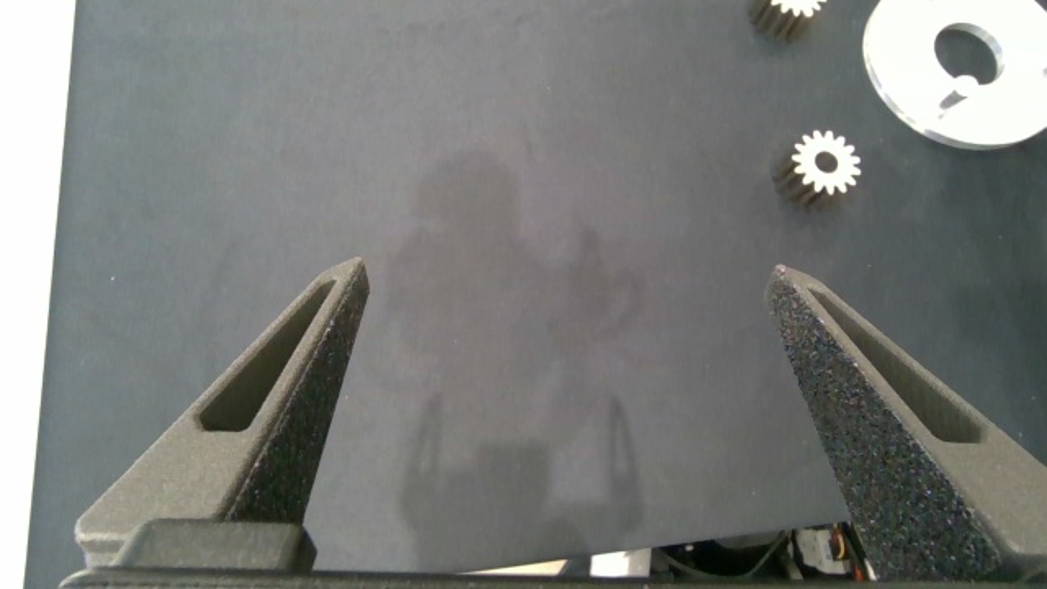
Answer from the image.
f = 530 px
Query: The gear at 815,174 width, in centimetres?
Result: About 3.8 centimetres.
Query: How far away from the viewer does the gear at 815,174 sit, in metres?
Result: Estimated at 0.317 metres.
